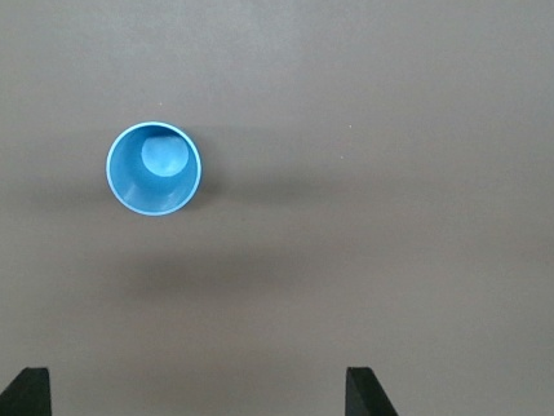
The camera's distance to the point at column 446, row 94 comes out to 0.532 metres.
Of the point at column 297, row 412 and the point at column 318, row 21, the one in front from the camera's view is the point at column 318, row 21.
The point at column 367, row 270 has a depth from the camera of 0.569 metres.
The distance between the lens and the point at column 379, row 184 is 0.546 metres.
